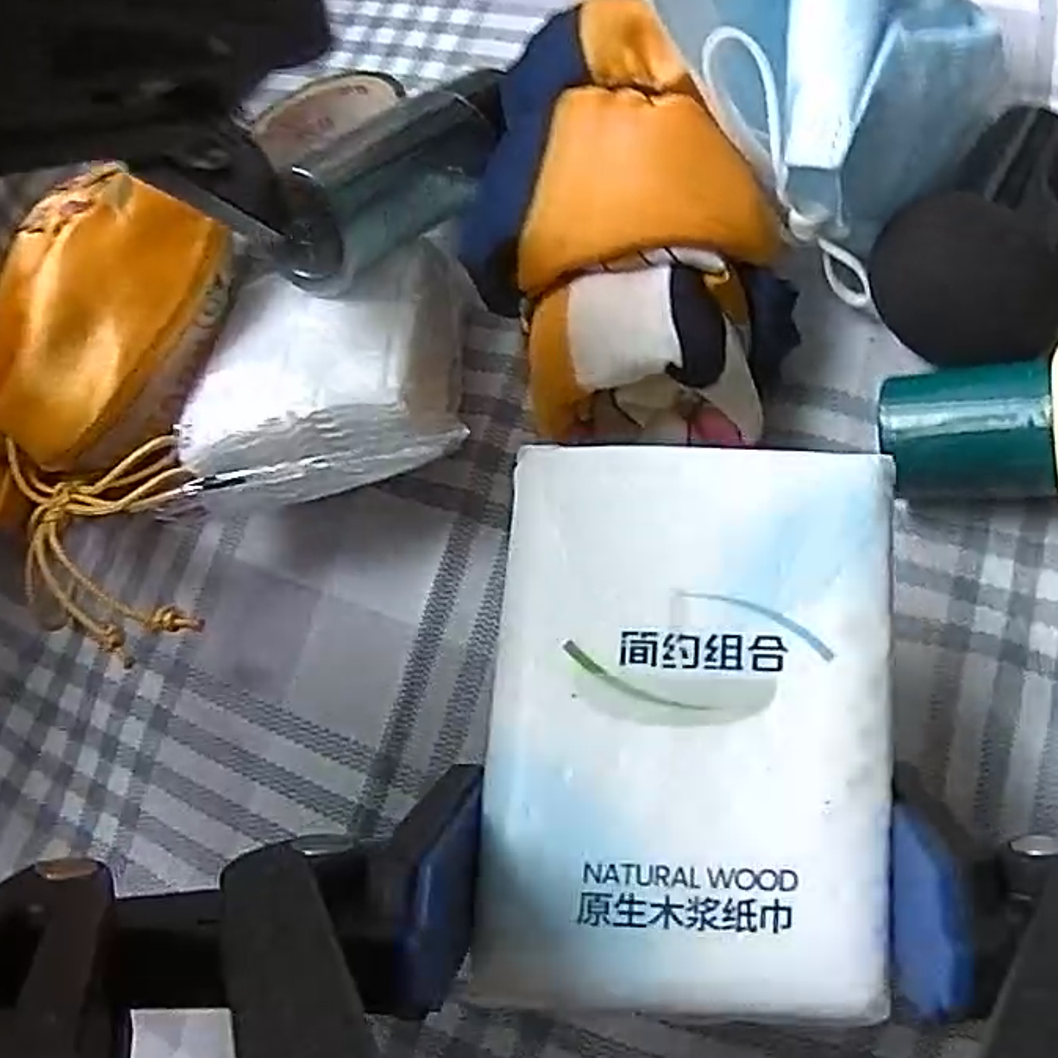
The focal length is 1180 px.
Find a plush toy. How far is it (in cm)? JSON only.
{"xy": [621, 228], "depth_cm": 20.0}
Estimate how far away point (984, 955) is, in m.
0.095
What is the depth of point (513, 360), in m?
0.241
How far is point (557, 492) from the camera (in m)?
0.135
